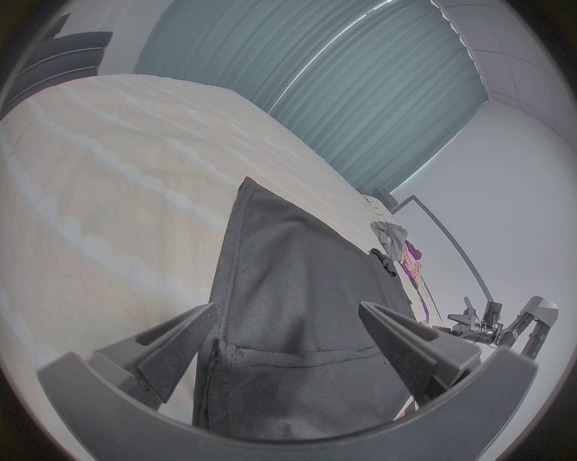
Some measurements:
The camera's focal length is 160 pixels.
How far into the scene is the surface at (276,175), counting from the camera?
About 30.8 centimetres
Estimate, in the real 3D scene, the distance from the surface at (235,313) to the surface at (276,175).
About 27.0 centimetres
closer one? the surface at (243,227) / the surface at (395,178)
The surface at (243,227)
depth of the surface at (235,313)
About 10.0 centimetres
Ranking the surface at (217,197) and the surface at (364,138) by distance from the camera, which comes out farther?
The surface at (364,138)
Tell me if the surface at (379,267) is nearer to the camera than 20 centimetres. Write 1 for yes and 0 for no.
0
